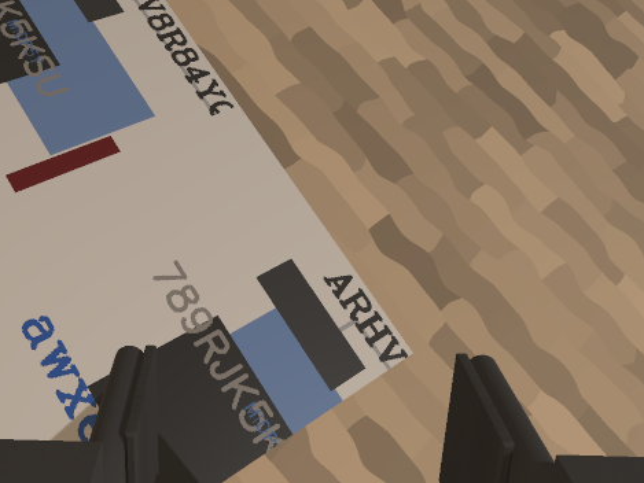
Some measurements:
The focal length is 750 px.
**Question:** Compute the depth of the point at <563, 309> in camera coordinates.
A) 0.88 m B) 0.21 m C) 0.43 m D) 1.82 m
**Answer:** B

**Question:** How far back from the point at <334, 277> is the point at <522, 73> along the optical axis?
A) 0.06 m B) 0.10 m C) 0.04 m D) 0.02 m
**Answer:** A

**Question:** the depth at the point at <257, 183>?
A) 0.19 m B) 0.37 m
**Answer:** A

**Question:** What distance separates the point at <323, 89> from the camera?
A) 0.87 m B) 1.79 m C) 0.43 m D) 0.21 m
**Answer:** D

